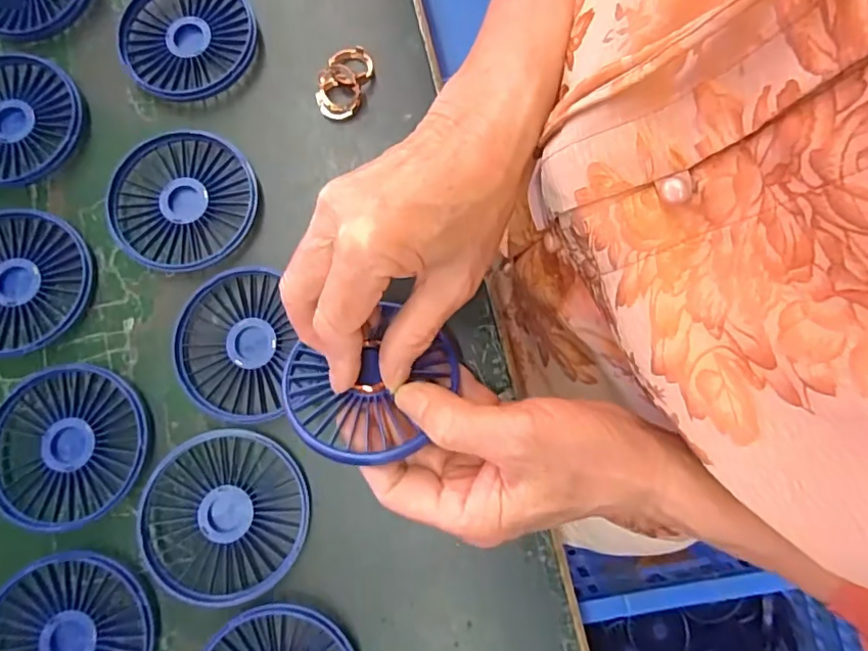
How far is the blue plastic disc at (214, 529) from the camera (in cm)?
31.2
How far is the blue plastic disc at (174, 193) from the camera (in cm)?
34.9
